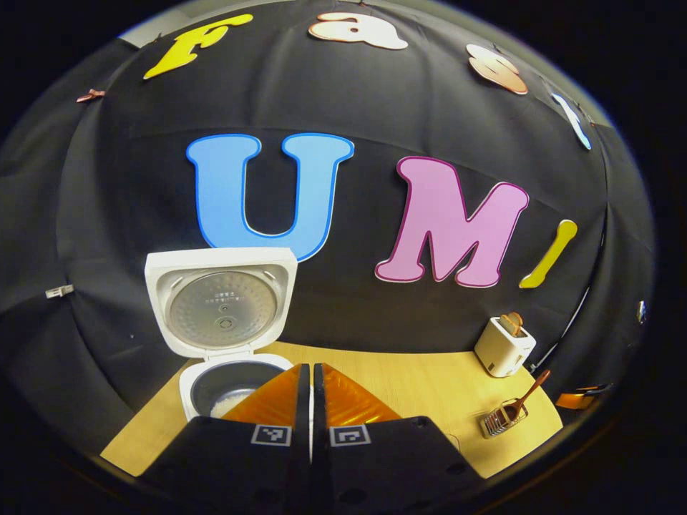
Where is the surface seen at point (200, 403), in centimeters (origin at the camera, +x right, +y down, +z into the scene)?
(-23.5, 29.0, 26.0)

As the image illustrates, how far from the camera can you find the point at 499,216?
430 millimetres

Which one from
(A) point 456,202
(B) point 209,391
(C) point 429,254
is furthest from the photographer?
(C) point 429,254

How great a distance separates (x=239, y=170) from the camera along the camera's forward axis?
0.373 m

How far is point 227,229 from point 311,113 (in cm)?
31.0

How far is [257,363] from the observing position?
382mm

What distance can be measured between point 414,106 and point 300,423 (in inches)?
19.87

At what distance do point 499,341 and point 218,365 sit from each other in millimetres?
774

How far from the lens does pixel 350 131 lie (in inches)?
14.07

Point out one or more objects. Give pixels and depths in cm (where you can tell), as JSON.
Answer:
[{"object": "white rice cooker", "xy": [198, 390], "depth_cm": 27.4}, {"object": "dark inner pot", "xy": [230, 400], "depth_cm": 34.4}, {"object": "spoon", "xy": [511, 412]}]

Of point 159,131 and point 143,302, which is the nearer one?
point 159,131

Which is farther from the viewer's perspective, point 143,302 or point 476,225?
point 143,302

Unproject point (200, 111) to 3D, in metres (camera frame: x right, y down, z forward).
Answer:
(-0.276, -0.346, 0.308)

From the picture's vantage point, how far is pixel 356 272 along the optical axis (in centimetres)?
48.9

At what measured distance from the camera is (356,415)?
70 millimetres

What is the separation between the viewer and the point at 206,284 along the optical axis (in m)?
0.295

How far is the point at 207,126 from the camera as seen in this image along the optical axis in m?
0.326

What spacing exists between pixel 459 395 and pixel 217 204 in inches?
32.87
